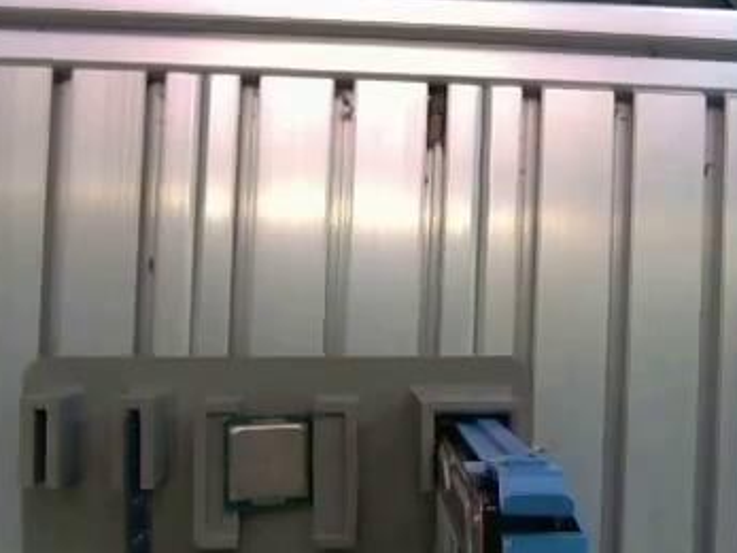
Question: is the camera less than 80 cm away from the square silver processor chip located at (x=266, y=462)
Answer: yes

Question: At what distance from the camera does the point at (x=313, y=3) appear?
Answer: That's 36.2 cm.

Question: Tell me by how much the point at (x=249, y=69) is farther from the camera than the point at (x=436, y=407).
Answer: 5.1 cm farther.

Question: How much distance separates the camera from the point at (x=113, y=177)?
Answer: The depth is 36.0 cm.

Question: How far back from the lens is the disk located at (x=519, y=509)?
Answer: Close to 19.0 cm.

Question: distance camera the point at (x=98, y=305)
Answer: Close to 35.7 cm.

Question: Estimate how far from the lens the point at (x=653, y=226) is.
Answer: 35.8 cm, roughly.

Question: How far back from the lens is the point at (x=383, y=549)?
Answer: I'd estimate 34.1 cm.

